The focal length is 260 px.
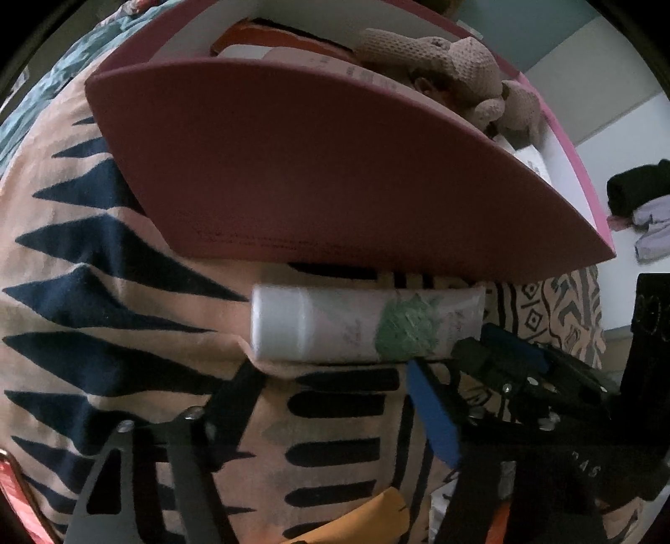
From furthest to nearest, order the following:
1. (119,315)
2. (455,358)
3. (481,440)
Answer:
1. (455,358)
2. (119,315)
3. (481,440)

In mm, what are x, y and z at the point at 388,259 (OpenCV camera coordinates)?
(28, -19, 135)

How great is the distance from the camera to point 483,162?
57 millimetres

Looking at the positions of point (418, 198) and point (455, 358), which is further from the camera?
point (455, 358)

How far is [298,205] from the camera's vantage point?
81 mm

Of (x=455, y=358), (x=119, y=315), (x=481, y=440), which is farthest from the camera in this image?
(x=455, y=358)

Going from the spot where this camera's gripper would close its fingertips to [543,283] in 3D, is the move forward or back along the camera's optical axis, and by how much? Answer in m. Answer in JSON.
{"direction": "forward", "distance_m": 0.089}

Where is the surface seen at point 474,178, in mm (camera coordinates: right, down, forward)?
(42, -35, 65)

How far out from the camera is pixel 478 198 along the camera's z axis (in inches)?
2.95

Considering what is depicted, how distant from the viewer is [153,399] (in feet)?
0.315

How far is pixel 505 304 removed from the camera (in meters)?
0.187

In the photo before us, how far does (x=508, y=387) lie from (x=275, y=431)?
0.385 ft

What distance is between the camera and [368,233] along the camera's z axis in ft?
0.340

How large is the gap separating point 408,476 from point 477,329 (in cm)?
10.5

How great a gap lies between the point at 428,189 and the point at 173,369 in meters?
0.129

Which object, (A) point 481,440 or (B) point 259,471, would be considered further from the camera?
(B) point 259,471

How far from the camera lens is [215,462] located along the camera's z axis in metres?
0.060

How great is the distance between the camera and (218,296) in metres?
0.119

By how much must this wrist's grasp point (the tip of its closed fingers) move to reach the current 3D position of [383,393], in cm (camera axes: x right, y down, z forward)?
(2.7, 2.1, 0.8)

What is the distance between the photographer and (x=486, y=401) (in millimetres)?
163

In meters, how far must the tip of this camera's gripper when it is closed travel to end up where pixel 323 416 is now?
0.030

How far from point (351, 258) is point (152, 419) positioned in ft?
0.441

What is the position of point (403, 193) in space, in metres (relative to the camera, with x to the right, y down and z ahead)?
(0.021, -0.032, 0.075)

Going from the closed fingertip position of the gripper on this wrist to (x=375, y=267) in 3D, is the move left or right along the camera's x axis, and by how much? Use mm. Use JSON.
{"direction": "right", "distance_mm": 23}

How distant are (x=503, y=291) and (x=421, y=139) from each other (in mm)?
189

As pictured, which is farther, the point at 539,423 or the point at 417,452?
the point at 417,452
